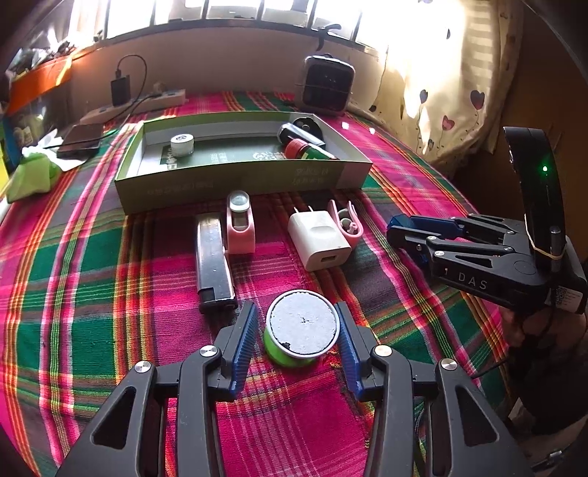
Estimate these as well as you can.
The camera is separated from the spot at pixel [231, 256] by 15 cm.
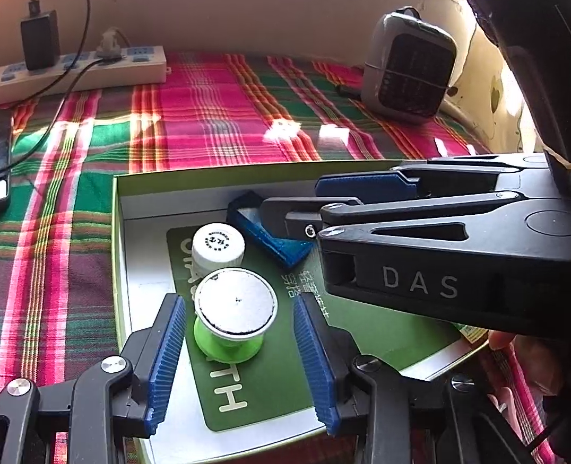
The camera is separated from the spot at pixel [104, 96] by 28 cm.
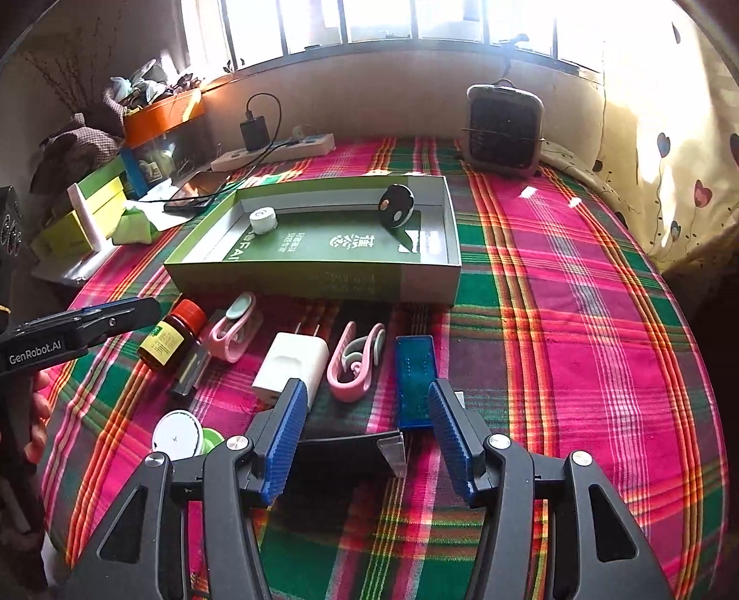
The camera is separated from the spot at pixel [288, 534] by 10 cm.
